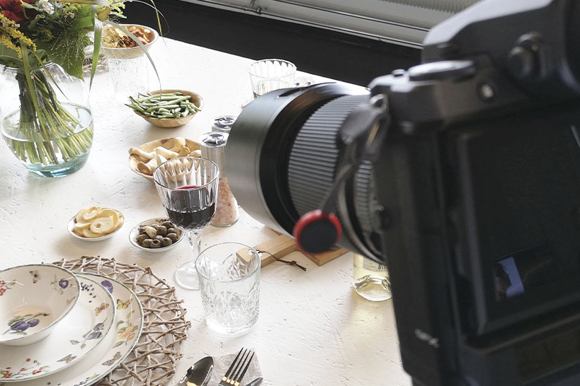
The wine glass seen at <188, 203> sits 5 ft from the camera.
